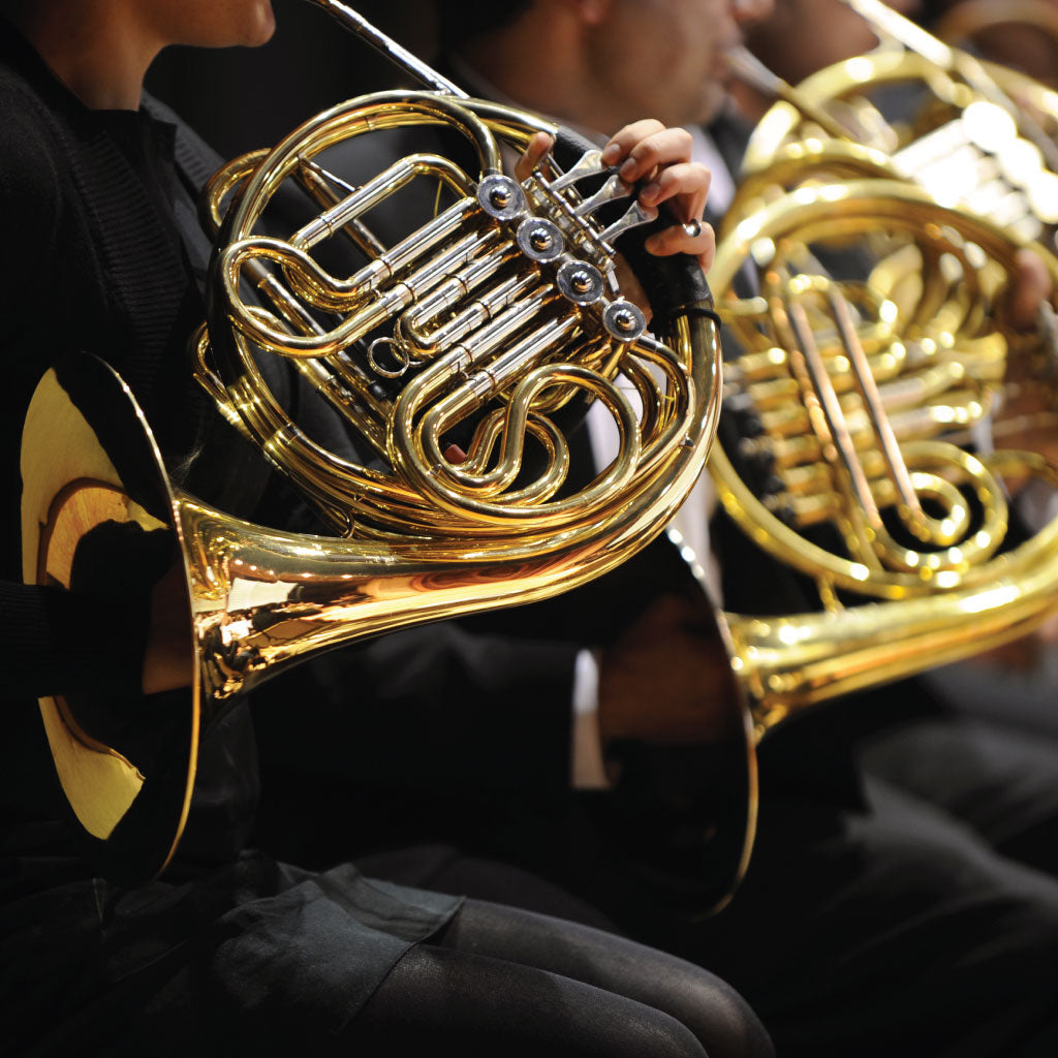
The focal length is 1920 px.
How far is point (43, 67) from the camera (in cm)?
86.8
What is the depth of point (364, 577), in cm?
82.9
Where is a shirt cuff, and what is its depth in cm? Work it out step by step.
Position in the image: (586, 727)
Edge pixels: (585, 651), (588, 789)
Apparent size = sqrt((588 - 585)**2 + (789 - 651)**2) = 138 px
Actual size ~ 8.0 cm
Distance from the camera = focal length * actual size / apparent size = 1920 * 8.0 / 138 = 111.3 cm
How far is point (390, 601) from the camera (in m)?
0.833
